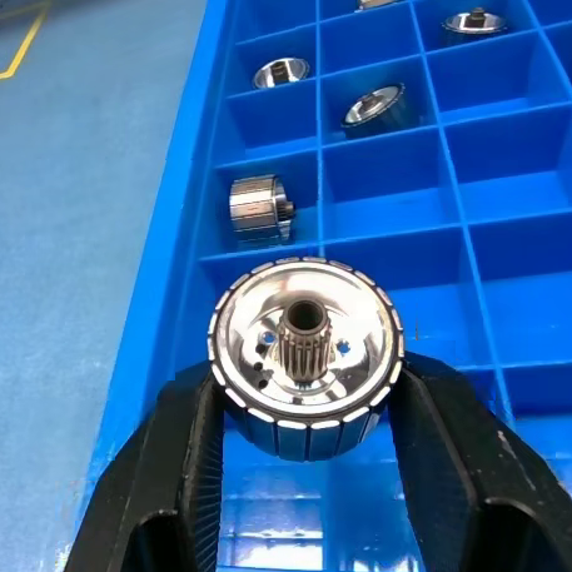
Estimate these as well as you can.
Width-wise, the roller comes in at four centimetres.
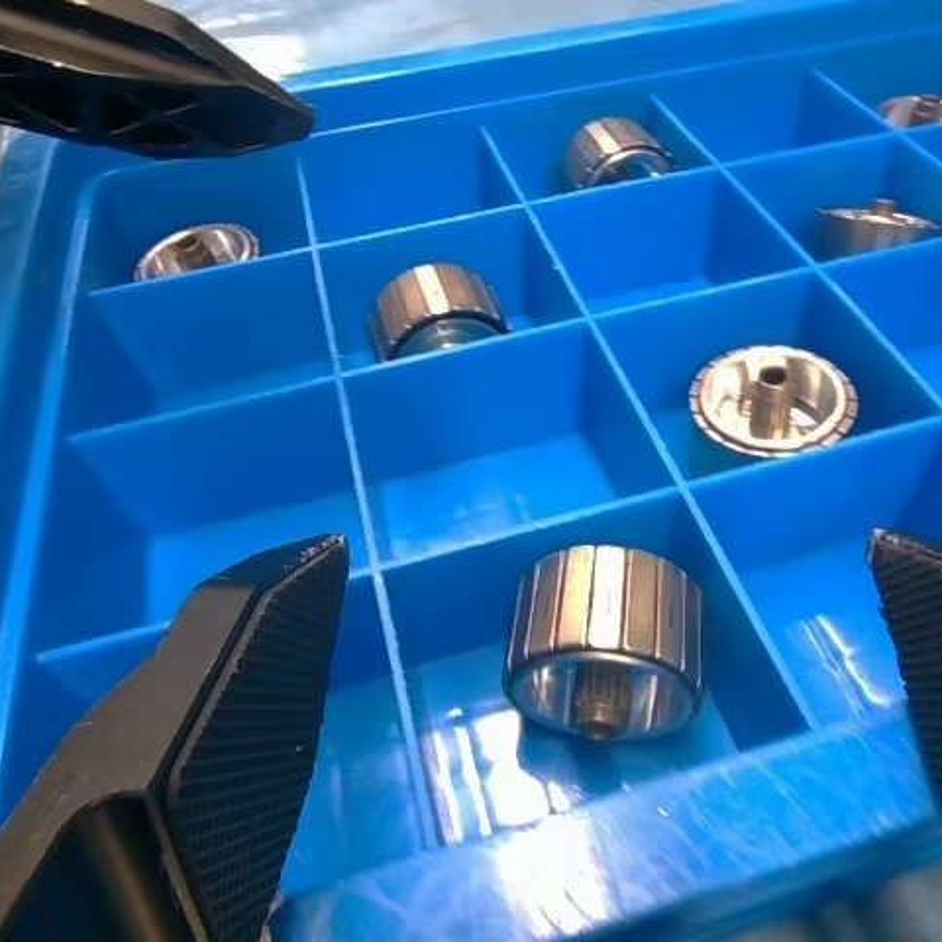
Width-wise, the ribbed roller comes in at three centimetres.
